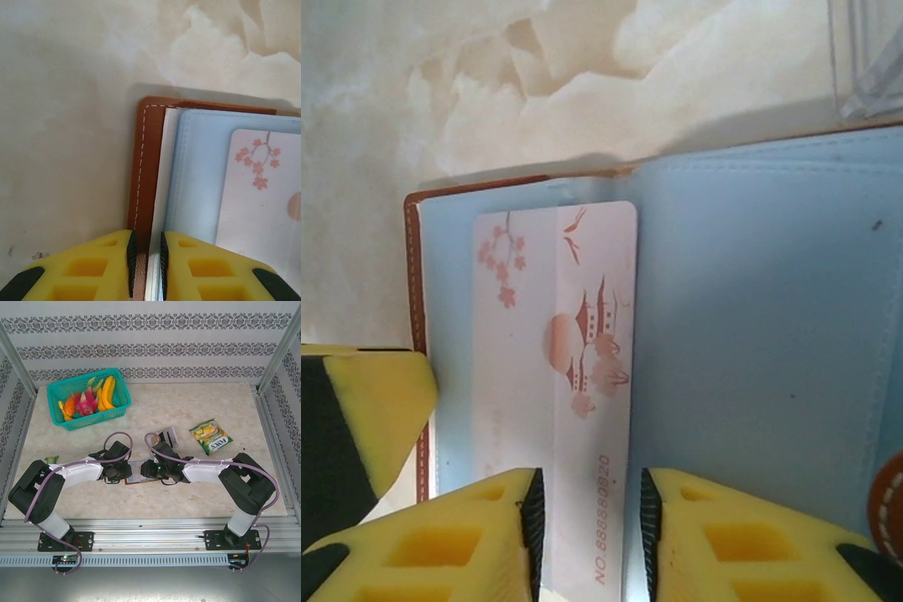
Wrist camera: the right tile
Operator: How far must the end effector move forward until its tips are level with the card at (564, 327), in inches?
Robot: about 1.1 in
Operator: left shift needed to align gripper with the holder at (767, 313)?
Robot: no
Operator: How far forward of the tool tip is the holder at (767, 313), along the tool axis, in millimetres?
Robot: about 7 mm
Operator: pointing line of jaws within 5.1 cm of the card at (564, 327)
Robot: yes
